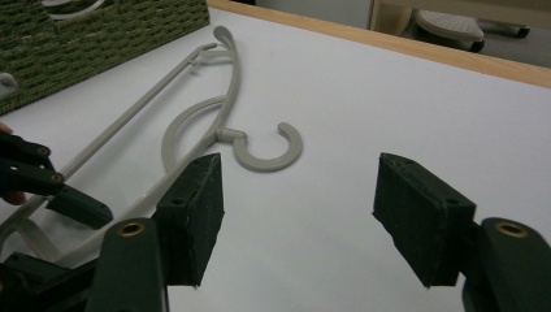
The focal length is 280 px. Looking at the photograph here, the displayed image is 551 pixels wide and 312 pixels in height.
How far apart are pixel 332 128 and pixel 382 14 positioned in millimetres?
1416

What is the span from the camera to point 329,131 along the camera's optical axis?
0.28 meters

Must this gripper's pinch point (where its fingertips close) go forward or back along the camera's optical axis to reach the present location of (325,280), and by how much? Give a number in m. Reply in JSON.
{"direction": "forward", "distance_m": 0.067}

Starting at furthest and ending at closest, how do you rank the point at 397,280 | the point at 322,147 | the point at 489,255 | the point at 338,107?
the point at 338,107
the point at 322,147
the point at 397,280
the point at 489,255

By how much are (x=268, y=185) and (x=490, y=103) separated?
0.25 m

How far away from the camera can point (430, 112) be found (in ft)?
0.95

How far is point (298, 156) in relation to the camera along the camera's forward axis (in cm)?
25.8

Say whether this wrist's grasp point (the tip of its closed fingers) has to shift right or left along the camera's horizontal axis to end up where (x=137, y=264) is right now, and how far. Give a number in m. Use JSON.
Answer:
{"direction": "left", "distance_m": 0.038}

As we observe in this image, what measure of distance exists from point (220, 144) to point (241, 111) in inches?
2.17

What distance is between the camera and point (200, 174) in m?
0.09

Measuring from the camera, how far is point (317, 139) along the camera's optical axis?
0.27 m

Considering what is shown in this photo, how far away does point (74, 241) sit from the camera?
8.36 inches

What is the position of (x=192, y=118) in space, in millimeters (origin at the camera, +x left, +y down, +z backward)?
(90, -40, -310)

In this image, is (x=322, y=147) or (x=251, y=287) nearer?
(x=251, y=287)

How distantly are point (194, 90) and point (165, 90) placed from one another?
3.8 cm

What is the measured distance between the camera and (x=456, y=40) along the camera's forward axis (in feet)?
5.29

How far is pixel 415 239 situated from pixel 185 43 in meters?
0.46

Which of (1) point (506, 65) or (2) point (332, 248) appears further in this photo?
(1) point (506, 65)

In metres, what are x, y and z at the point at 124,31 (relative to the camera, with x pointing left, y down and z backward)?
(0.215, -0.177, -0.401)

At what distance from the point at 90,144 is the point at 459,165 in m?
0.34

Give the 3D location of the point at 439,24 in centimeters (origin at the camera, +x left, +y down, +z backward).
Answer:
(-93.1, -74.3, -158.3)

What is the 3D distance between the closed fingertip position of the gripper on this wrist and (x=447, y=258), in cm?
5.7

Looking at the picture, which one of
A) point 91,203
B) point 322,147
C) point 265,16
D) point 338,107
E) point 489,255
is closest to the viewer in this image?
point 489,255

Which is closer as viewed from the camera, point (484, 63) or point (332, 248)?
point (332, 248)

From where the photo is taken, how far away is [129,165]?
0.27 m

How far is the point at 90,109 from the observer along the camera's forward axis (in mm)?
336

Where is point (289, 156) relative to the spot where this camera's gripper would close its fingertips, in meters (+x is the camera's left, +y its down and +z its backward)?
(-0.004, -0.006, -0.144)
